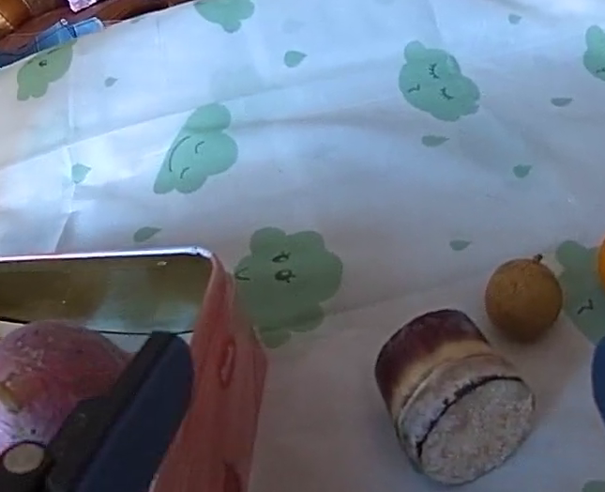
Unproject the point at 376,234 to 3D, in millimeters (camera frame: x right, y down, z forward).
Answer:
(31, -5, 238)

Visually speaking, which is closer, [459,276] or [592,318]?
[592,318]

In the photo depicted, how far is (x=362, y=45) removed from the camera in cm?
33.5

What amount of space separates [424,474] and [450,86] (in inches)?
9.38

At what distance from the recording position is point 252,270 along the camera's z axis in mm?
236

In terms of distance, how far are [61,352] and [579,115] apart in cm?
27.2

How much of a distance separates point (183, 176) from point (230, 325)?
157mm

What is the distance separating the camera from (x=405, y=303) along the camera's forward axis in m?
0.205

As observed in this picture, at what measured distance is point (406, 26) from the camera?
33.3cm

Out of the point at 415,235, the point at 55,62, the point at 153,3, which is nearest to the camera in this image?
the point at 415,235

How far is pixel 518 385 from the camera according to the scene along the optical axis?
140 mm

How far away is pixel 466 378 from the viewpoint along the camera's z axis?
0.137 metres

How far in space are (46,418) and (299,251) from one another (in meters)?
0.145

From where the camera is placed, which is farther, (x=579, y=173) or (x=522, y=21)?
(x=522, y=21)

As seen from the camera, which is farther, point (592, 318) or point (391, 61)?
point (391, 61)

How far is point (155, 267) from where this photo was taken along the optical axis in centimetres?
18.7

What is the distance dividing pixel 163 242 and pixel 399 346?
148mm

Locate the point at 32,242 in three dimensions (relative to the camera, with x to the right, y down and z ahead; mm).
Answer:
(-149, 1, 290)

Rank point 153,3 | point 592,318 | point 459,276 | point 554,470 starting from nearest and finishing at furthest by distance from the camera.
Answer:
point 554,470 → point 592,318 → point 459,276 → point 153,3

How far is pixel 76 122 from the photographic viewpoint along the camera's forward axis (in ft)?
1.094

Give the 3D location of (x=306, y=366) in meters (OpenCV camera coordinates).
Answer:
(0.001, 0.042, 0.196)

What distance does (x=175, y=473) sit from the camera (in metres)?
0.126

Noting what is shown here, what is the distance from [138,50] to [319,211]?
178 mm
